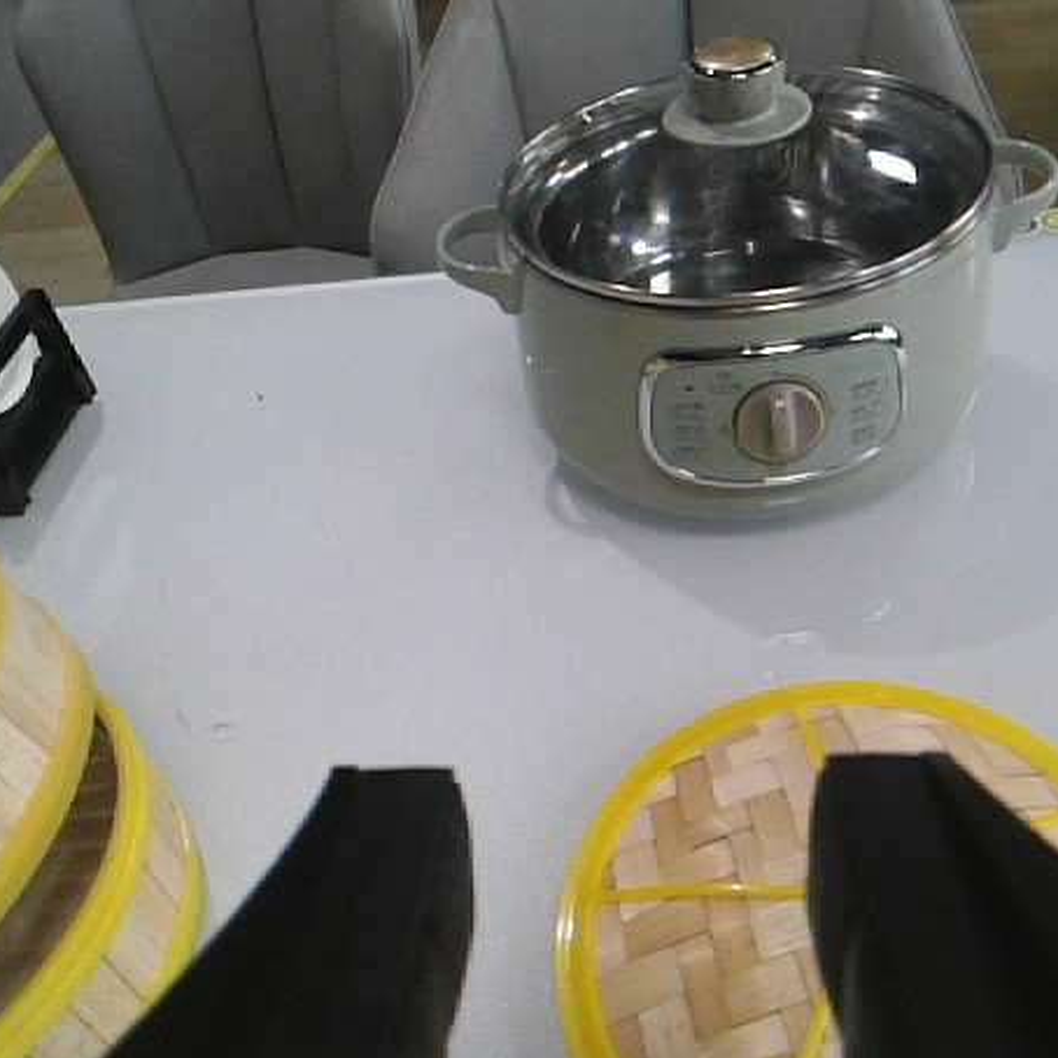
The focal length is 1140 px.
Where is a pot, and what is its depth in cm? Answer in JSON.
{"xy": [772, 304], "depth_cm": 48.2}
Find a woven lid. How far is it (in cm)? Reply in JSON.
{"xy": [732, 968], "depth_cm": 38.5}
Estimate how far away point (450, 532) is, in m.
0.609
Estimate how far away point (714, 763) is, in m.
0.457
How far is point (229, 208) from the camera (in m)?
1.482
